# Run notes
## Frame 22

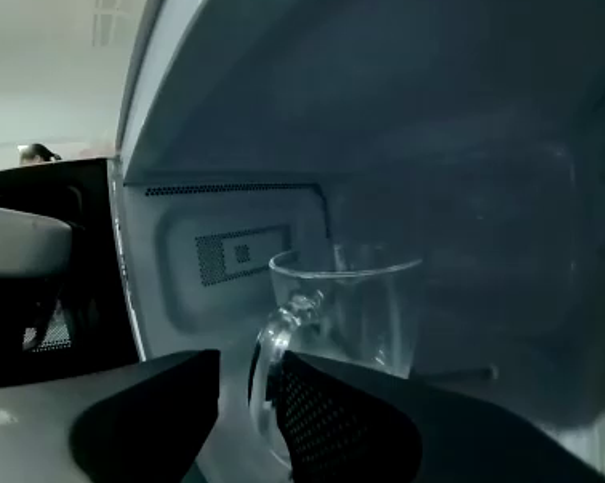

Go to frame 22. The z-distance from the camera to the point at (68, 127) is 1.85 meters.
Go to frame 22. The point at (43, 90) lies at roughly 1.51 meters from the camera.
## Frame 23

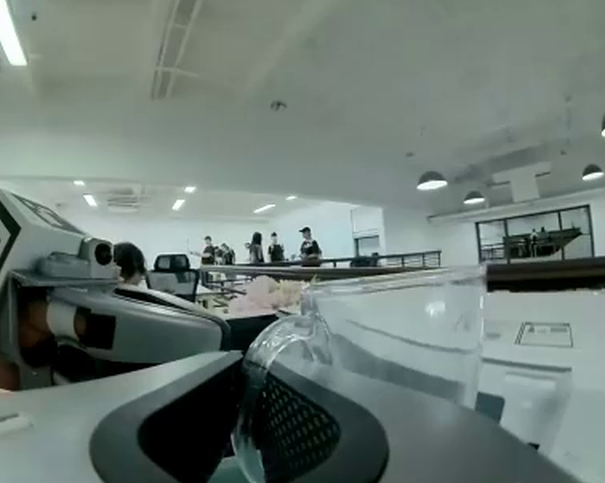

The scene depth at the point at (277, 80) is 2.96 meters.
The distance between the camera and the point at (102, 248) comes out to 0.16 meters.
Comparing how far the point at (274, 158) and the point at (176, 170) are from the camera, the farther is the point at (274, 158).
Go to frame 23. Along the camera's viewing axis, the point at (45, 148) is 1.86 meters out.
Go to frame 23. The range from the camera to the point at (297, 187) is 4.21 meters.
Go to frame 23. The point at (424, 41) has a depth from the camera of 2.46 meters.
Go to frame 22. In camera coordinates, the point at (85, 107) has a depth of 1.94 meters.
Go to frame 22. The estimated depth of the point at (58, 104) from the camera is 1.69 meters.
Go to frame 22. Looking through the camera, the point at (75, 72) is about 1.72 meters away.
